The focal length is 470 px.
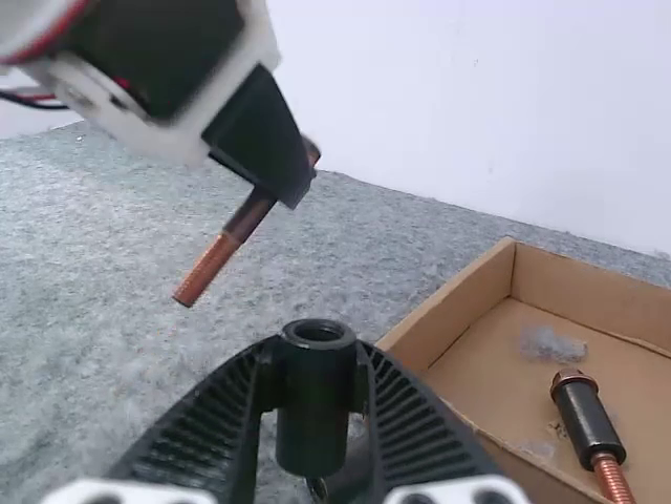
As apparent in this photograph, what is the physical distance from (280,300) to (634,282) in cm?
20.2

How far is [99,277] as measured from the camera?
305 mm

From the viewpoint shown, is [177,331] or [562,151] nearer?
[177,331]

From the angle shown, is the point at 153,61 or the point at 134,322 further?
the point at 134,322

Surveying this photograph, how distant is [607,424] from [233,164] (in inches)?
7.31

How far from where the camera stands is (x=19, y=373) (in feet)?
0.75

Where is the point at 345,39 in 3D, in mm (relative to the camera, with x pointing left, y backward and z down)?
(1, -442, -199)

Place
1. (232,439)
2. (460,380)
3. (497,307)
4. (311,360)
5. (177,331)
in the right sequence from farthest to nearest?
(497,307)
(177,331)
(460,380)
(311,360)
(232,439)

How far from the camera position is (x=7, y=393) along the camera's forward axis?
0.22 metres

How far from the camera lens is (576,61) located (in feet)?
1.16

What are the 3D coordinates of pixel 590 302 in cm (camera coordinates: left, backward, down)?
(-14.1, -27.4, 2.9)

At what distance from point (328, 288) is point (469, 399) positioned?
0.389 ft

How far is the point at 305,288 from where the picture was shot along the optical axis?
30.8 cm

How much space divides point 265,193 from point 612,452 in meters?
0.17

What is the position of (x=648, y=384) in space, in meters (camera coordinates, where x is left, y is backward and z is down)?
(-0.154, -0.241, 0.067)

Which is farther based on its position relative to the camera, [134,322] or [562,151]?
[562,151]

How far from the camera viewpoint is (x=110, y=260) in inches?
12.78

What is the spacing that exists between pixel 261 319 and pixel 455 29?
0.937 feet

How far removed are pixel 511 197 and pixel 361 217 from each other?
0.13 metres

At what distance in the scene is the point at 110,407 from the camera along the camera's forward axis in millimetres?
213

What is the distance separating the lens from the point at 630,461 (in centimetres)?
20.1

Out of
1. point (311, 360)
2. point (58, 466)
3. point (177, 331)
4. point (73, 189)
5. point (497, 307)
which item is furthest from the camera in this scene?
point (73, 189)

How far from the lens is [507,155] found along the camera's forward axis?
0.41 metres
